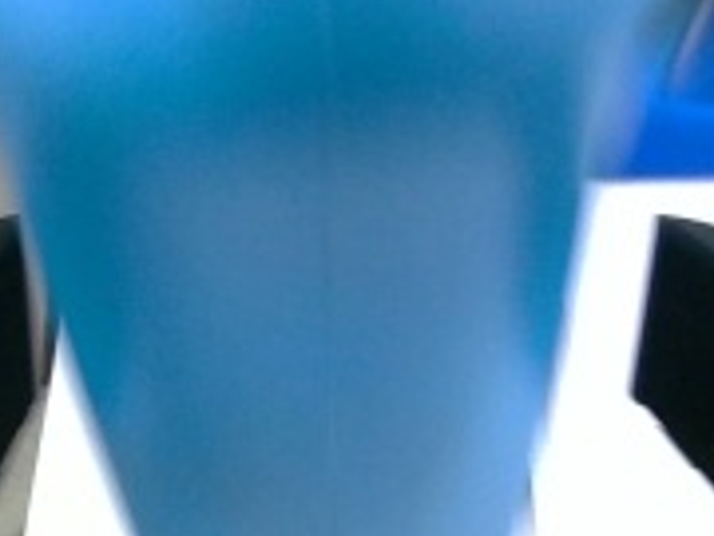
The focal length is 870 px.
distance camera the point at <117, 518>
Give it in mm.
278 mm

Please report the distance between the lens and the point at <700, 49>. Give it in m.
0.333 m

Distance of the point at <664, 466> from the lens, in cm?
30.4 cm

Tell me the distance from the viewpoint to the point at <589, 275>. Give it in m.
0.356 m

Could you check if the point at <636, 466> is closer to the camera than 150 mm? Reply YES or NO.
NO

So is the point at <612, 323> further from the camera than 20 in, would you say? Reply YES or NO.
NO

